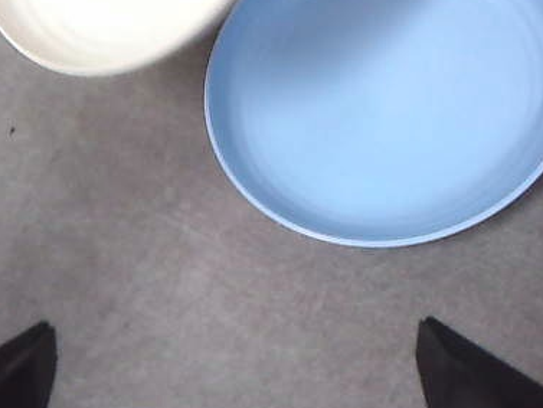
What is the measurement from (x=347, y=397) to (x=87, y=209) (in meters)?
0.19

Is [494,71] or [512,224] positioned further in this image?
[494,71]

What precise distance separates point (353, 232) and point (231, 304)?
3.11 inches

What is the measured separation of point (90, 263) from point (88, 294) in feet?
0.06

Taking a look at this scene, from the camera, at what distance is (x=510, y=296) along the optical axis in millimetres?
326

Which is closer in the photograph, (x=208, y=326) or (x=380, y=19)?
(x=208, y=326)

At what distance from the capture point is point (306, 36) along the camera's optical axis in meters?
0.40

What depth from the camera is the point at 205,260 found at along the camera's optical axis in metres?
0.37

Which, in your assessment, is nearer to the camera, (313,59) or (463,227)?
(463,227)

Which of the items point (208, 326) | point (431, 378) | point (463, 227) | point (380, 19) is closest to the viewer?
point (431, 378)

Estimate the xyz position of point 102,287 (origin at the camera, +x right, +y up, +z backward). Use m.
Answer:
(-0.100, -0.050, -0.383)

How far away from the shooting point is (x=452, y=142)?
354mm

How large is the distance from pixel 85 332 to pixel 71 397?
3.6 centimetres

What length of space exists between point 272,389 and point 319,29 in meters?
0.21

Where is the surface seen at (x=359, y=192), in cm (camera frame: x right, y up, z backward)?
(4.8, 0.6, -35.8)

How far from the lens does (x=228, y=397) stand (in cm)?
34.5

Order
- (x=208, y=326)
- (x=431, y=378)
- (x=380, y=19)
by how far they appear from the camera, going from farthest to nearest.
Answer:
(x=380, y=19) → (x=208, y=326) → (x=431, y=378)

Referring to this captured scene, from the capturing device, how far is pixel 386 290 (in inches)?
13.47

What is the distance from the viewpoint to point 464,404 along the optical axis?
0.10 meters

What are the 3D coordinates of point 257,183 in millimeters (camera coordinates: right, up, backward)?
(-8, 11, -364)

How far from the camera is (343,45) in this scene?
0.39 metres

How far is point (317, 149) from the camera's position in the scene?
0.37 m

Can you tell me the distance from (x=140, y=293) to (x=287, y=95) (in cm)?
14.5
